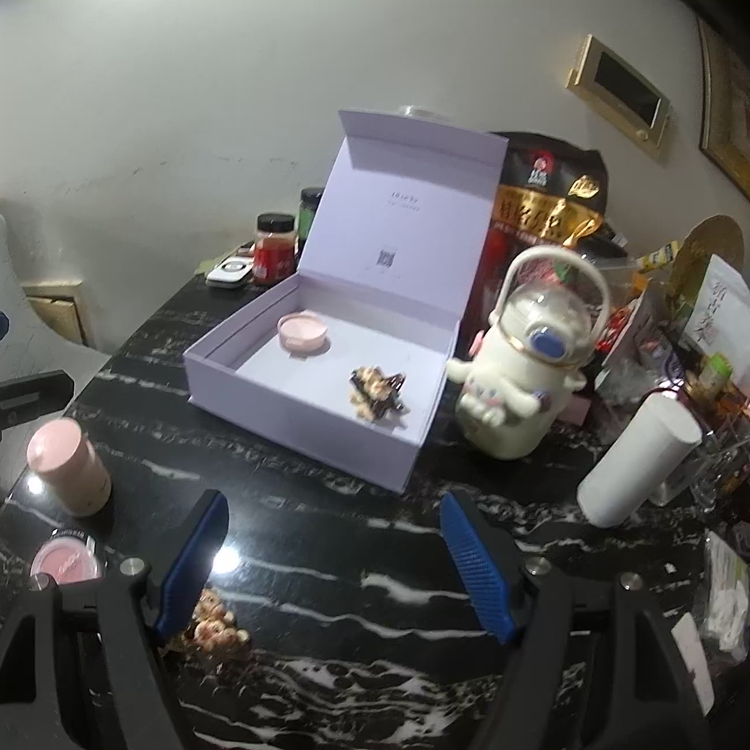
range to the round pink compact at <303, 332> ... 41.0 centimeters.
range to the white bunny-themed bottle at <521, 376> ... 25.1 centimeters.
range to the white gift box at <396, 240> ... 41.0 centimeters.
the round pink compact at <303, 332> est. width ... 5.6 centimeters.
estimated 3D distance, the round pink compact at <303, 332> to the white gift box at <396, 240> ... 16.6 centimeters.
